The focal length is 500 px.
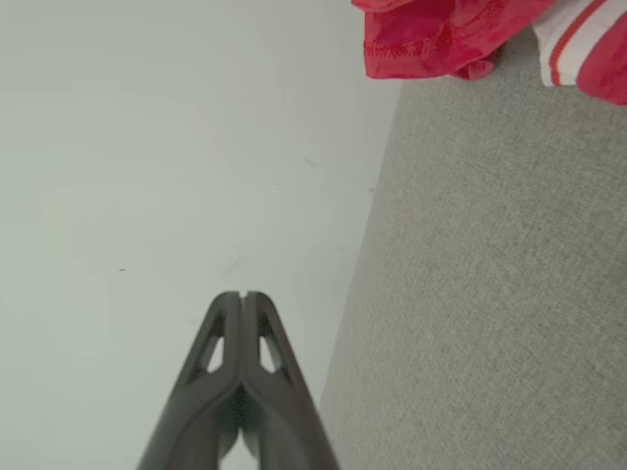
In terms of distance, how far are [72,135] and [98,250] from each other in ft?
0.316

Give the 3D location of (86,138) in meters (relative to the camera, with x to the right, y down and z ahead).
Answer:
(-0.176, -0.075, 0.368)

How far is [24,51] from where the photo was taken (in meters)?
0.340

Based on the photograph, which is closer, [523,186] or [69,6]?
[523,186]

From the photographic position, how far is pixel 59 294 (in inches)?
15.85

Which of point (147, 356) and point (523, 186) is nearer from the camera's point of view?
point (523, 186)

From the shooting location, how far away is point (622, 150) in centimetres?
15.3

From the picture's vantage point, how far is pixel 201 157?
1.301 ft

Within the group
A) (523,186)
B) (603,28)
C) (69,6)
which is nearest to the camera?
(603,28)

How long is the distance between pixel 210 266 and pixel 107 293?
9.2cm

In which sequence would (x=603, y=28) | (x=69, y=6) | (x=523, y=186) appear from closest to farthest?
(x=603, y=28), (x=523, y=186), (x=69, y=6)

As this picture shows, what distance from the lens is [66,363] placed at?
0.426m

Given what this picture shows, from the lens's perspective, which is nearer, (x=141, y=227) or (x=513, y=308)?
(x=513, y=308)

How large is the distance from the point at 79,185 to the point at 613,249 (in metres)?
0.355

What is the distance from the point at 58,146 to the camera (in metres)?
0.366

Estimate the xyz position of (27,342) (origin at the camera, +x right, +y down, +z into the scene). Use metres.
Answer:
(-0.251, 0.095, 0.411)

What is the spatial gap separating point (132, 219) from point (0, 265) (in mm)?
116

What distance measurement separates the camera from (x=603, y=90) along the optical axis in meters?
0.138

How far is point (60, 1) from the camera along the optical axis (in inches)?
13.56

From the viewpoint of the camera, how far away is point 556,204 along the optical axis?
6.94 inches

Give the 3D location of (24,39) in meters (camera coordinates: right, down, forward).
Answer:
(-0.209, -0.143, 0.338)

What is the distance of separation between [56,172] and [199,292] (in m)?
0.154

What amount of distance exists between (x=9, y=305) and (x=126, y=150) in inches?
6.69
